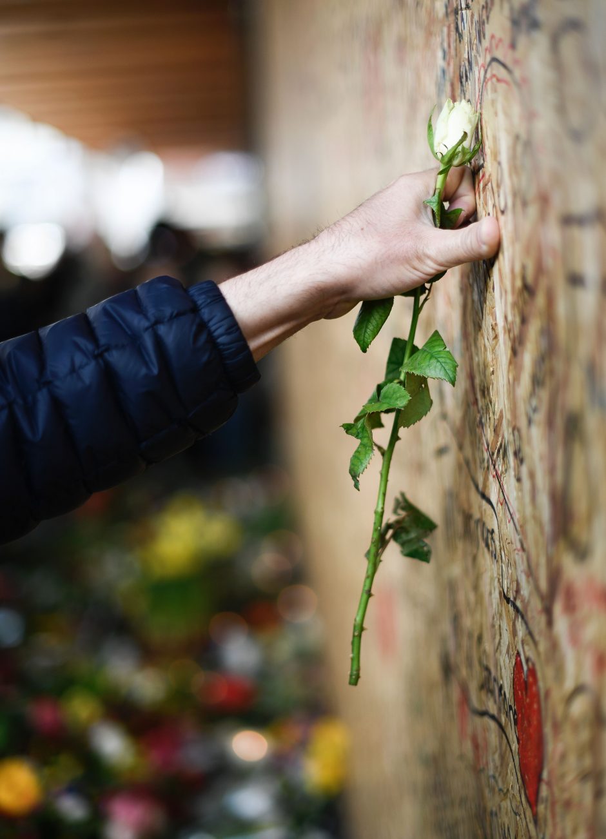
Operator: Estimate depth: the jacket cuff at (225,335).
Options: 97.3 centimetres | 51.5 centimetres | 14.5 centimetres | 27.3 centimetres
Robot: 97.3 centimetres
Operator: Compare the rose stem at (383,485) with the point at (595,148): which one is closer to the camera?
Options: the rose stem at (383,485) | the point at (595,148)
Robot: the point at (595,148)
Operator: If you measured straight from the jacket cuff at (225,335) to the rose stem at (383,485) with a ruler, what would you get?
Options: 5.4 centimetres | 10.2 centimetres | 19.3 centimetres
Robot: 19.3 centimetres
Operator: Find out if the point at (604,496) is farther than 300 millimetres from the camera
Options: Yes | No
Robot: Yes
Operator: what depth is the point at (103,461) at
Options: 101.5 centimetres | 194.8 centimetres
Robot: 101.5 centimetres
